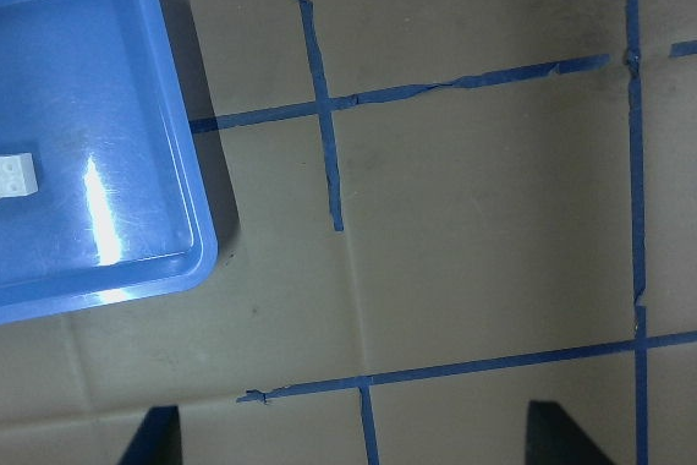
In the gripper frame, the vertical correction needed to align with the block located at 7,174 is 60 millimetres up.
Judging by eye, the block located at 7,174 is 437 millimetres from the camera.
With respect to the fingers, the block located at 7,174 is located on the left.
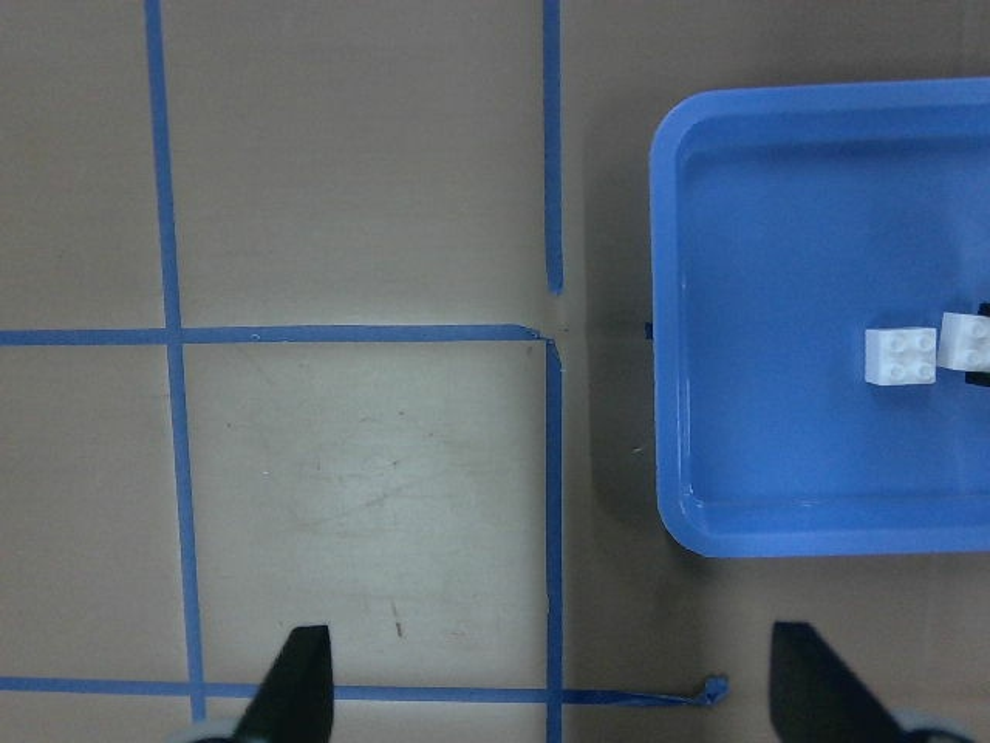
In the gripper frame, the vertical correction needed to align with the block located at 899,352 is 43 millimetres up.
Judging by eye, the block located at 899,352 is 413 millimetres from the camera.
With respect to the fingers, the block located at 899,352 is located on the right.
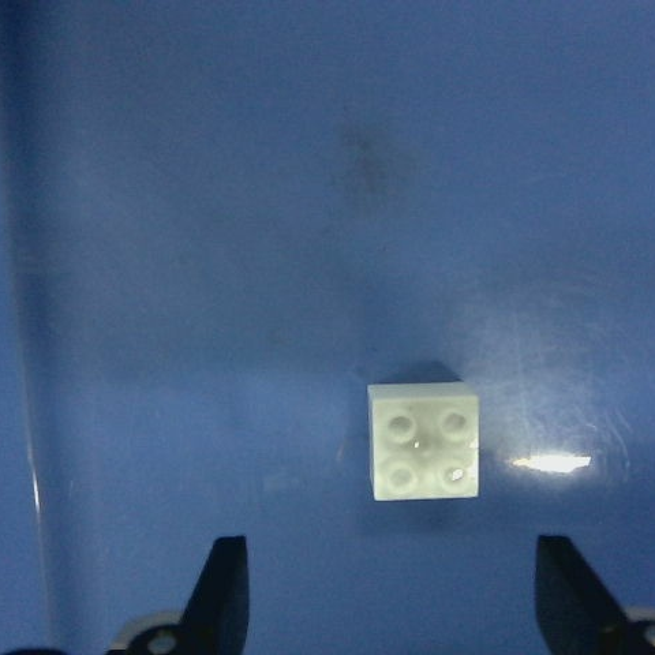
In the gripper frame, the vertical correction needed to align with the block is 26 millimetres up.
Judging by eye, the block is 189 millimetres from the camera.
With respect to the fingers, the block is located on the right.
